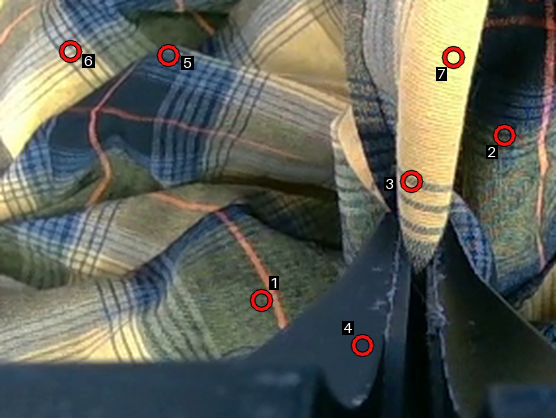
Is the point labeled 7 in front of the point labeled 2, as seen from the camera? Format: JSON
{"estimate": true}

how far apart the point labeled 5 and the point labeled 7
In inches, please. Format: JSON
{"estimate_in": 6.8}

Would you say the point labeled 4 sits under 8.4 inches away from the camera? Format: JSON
{"estimate": true}

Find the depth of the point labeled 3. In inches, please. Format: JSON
{"estimate_in": 4.5}

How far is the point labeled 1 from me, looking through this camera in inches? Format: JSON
{"estimate_in": 10.5}

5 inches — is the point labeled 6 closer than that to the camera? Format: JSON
{"estimate": false}

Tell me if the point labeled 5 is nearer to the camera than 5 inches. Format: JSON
{"estimate": false}

